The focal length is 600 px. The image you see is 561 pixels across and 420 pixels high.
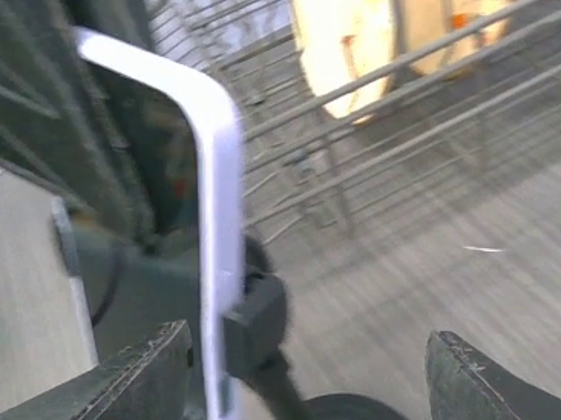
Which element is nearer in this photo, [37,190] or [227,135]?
[227,135]

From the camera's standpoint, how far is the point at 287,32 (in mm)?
720

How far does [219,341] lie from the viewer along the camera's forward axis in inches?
6.37

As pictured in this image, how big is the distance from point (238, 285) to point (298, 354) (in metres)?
0.26

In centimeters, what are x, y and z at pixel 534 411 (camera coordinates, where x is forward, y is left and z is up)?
(8.7, -3.9, -3.1)

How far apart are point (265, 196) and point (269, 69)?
0.670 ft

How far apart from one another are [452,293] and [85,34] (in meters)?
0.32

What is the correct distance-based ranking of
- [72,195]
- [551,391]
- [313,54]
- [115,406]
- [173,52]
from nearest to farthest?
[115,406] < [72,195] < [551,391] < [313,54] < [173,52]

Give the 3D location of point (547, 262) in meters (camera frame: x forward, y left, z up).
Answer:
(0.403, -0.185, -0.036)

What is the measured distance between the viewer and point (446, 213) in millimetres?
460

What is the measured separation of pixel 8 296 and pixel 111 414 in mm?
502

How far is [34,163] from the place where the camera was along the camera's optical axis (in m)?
0.18

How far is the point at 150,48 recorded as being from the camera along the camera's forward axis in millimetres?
171

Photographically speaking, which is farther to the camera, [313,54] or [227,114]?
[313,54]

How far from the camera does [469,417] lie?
10.3cm

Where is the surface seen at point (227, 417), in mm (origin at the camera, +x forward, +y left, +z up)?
(176, 16, -62)

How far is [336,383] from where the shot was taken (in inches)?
15.16

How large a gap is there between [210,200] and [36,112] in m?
0.06

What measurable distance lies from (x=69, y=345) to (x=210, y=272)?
1.214ft

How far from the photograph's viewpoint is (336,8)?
0.52 meters

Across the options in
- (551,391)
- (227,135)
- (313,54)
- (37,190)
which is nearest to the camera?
(227,135)

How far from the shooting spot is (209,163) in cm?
13.9

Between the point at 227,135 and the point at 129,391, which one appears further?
the point at 227,135
